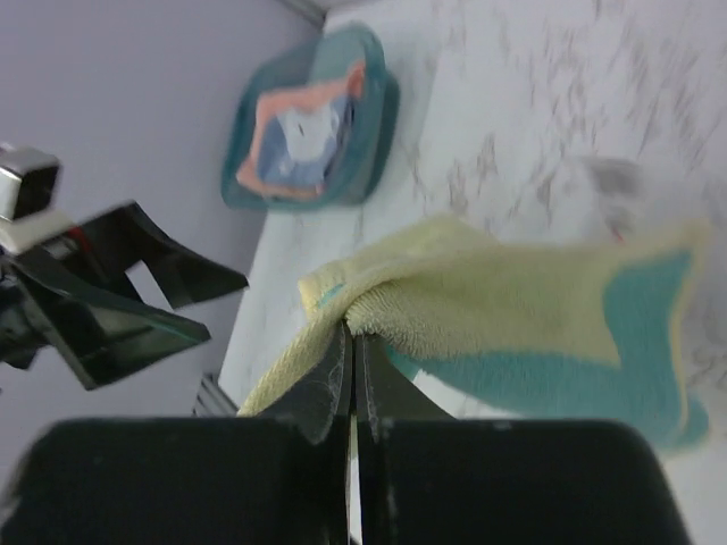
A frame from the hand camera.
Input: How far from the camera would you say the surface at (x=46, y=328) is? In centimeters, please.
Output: It's roughly 28 centimeters from the lens.
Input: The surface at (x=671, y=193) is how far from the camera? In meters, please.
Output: About 0.34 meters.
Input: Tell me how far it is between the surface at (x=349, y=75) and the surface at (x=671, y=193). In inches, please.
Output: Close to 15 inches.
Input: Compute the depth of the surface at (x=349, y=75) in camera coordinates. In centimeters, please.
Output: Its depth is about 57 centimeters.
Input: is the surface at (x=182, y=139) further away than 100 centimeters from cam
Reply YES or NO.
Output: NO.
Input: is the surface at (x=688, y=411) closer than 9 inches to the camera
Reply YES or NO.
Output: NO.
